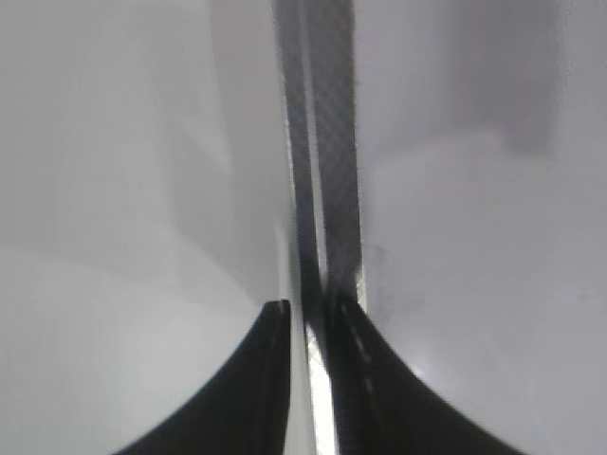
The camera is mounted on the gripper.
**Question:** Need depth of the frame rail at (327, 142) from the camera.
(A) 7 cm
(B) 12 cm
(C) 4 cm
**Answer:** B

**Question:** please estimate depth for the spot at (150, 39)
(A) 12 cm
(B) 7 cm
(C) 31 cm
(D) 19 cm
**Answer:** A

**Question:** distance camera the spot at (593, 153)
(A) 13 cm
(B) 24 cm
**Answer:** A

